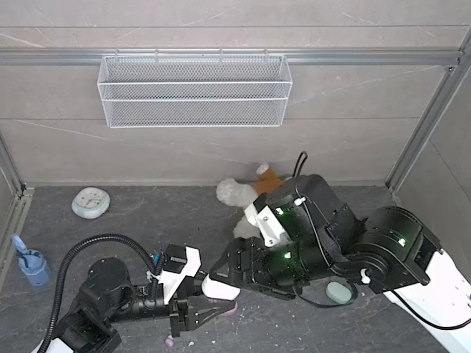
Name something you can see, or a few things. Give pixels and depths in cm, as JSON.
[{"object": "white wire mesh basket", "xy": [132, 98], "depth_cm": 95.6}]
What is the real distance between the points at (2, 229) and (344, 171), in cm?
107.1
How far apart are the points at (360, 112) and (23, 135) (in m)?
0.944
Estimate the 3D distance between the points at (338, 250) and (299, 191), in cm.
7.8
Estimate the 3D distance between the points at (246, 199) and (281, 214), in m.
0.625
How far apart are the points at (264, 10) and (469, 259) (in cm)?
77.5
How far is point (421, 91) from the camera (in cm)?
102.9
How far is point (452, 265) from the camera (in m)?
0.412
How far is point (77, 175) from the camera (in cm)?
124.0
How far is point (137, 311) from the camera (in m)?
0.596
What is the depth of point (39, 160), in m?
1.197
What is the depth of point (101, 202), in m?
1.158
